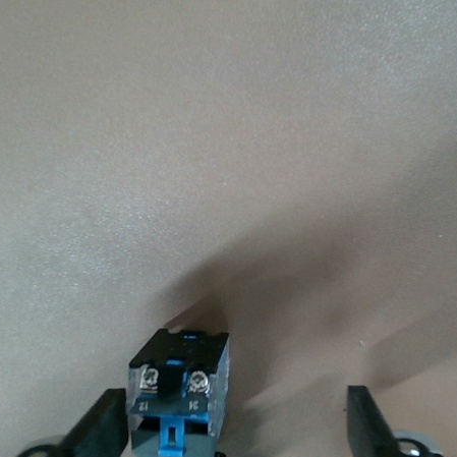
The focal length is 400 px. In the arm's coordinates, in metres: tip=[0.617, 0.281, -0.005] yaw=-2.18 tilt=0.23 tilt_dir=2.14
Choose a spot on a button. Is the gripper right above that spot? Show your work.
Button: pixel (171, 436)
Where the gripper would land: (239, 394)
Offset right in the picture ≈ -0.017 m
Offset up in the picture ≈ 0.011 m (measured parallel to the ground, though from here the point appears below the landing spot)
Picture right, in the arm's axes = (cos(yaw), sin(yaw)) = (cos(-2.18), sin(-2.18)) = (-0.572, -0.820)
Picture up, in the arm's axes = (-sin(yaw), cos(yaw)) = (0.820, -0.572)
Move = offset right × picture right + offset up × picture up = -0.017 × (-0.572, -0.820) + 0.011 × (0.820, -0.572) = (0.019, 0.008) m
New position = tip + move = (0.617, 0.281) + (0.019, 0.008) = (0.636, 0.289) m
Distance to move = √(0.019² + 0.008²) = 0.021 m
Lined up (within 0.02 m)? 0.021 ≥ 0.02, so no
